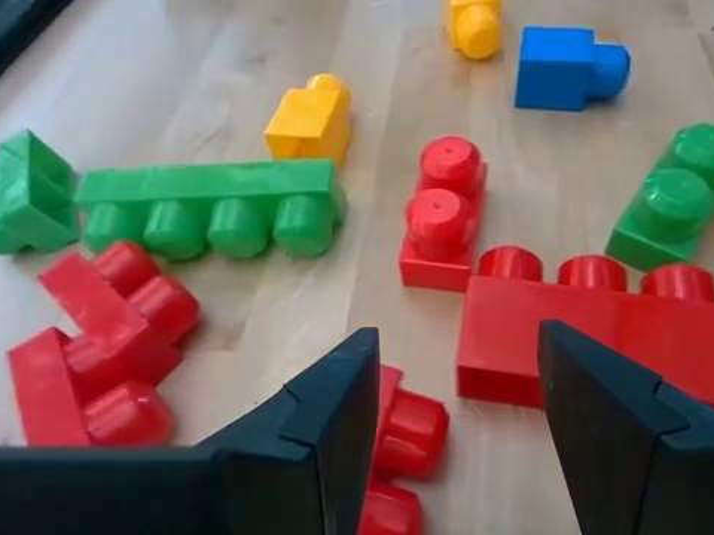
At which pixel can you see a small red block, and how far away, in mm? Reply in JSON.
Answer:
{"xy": [409, 431], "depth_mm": 156}

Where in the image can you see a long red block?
(600,335)

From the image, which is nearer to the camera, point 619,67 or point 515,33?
point 619,67

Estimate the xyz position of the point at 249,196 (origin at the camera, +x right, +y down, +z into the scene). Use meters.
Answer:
(-0.048, -0.032, 0.225)

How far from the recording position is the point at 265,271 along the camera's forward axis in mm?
237

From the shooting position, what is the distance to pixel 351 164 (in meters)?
0.268

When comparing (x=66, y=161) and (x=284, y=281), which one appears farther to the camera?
(x=66, y=161)

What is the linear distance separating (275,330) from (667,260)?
168 millimetres

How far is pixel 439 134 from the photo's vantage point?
0.885 feet

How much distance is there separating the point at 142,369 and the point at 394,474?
10.8cm

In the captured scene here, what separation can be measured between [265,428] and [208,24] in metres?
0.390

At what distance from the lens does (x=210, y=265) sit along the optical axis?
244 millimetres

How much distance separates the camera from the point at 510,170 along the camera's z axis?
0.805ft

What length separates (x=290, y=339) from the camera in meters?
0.213

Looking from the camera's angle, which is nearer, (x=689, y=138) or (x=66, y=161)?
(x=689, y=138)

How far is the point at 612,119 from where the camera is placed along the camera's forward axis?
0.831 ft

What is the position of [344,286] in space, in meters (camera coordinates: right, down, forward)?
(-0.005, 0.009, 0.223)

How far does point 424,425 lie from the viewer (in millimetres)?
157

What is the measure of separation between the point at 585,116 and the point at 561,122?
0.014m
